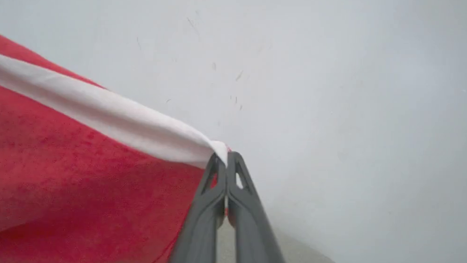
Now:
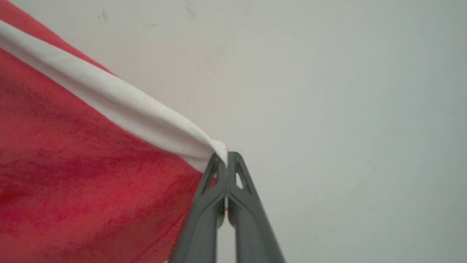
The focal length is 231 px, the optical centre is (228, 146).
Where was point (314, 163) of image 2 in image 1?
[328, 68]
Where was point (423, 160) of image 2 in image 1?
[391, 59]
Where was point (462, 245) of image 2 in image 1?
[418, 109]
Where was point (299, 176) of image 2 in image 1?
[319, 77]
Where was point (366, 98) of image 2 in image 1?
[357, 25]
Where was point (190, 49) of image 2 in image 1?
[254, 7]
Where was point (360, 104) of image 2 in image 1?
[353, 29]
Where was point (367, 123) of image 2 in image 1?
[358, 40]
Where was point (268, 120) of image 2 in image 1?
[300, 45]
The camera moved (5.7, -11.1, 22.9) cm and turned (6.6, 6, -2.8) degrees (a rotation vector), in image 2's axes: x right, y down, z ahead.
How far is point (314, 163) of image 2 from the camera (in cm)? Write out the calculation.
Same point in image 1: (328, 68)
Lens distortion: small
With the camera's turn undone = (328, 68) rotated by (-6.6, -6, 2.8) degrees = (301, 103)
Parallax in y = 103 - 163 = -60 px
Pixels from centre = 103 - 146 = -43 px
Depth = (focal length * move down - pixels from centre * move ahead) / parallax = (231 * (-11.1) - (-43) * 22.9) / (-60) = (-2564.1 - (-984.7)) / (-60) = -1579.4 / (-60) = 26.3 cm
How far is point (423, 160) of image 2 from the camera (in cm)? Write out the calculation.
Same point in image 1: (391, 59)
Lens distortion: small
With the camera's turn undone = (391, 59) rotated by (-6.6, -6, 2.8) degrees = (356, 99)
Parallax in x = 356 - 423 = -67 px
Pixels from centre = 356 - 228 = 128 px
Depth = (focal length * move right - pixels from centre * move ahead) / parallax = (231 * 5.7 - 128 * 22.9) / (-67) = (1316.7 - 2931.2) / (-67) = -1614.5 / (-67) = 24.1 cm
